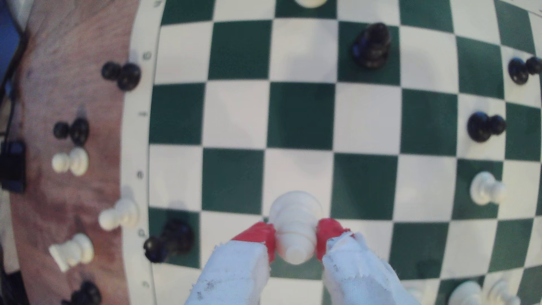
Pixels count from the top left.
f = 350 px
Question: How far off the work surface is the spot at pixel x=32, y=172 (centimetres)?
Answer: 0.0 centimeters

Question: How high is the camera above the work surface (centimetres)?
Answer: 19.1 centimeters

